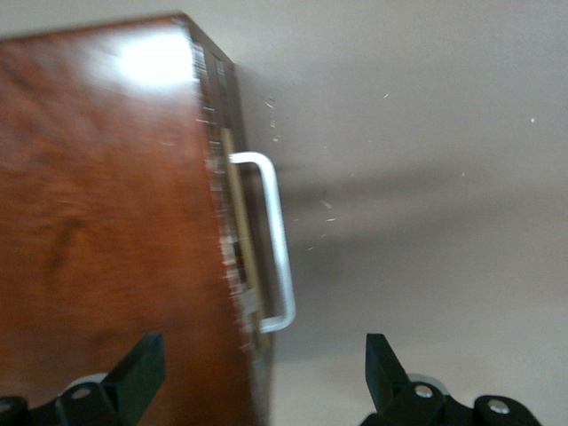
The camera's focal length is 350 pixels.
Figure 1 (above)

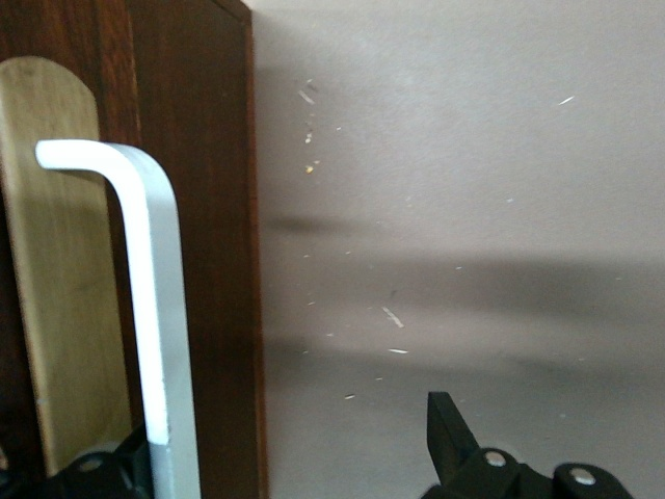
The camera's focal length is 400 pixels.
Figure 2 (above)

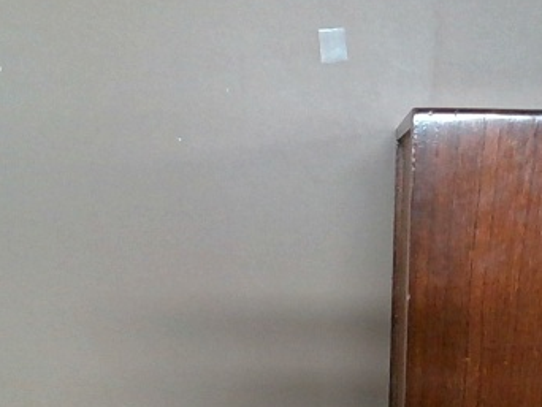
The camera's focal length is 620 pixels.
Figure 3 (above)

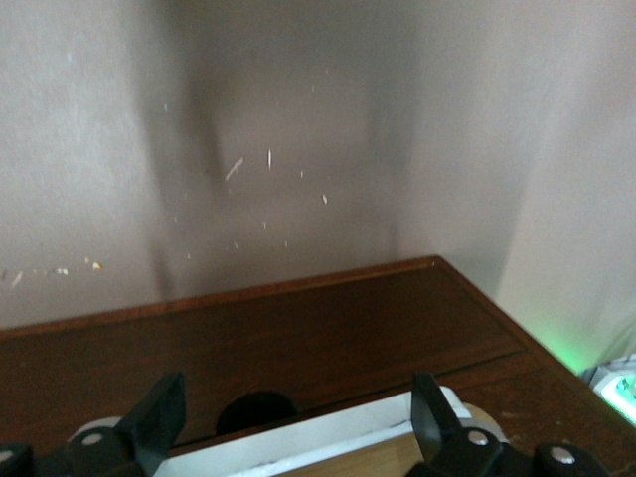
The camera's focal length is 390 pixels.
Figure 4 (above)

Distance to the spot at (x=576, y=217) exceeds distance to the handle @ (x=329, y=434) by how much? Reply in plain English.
Something like 21.3 cm.
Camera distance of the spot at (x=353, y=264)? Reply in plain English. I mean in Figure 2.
24.9 cm, roughly.
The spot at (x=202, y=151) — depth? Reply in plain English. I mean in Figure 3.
That's 59.2 cm.
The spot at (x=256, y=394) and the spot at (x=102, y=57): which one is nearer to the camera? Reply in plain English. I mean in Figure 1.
The spot at (x=102, y=57), by the look of it.
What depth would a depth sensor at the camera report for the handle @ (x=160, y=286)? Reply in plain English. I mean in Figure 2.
That's 11.7 cm.
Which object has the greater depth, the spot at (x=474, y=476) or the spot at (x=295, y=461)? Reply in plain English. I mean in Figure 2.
Looks like the spot at (x=295, y=461).
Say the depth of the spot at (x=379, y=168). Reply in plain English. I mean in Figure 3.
The camera is 56.8 cm from the spot at (x=379, y=168).
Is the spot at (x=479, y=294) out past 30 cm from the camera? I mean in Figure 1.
yes
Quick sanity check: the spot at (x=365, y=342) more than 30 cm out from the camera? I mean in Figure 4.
no
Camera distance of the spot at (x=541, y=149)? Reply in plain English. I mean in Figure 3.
34.9 cm, roughly.
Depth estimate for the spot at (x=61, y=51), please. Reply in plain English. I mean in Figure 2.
Around 12.8 cm.
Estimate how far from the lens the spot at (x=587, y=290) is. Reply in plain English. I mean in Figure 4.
It's roughly 41.9 cm from the lens.
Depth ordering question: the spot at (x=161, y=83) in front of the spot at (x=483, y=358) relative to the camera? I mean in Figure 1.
yes
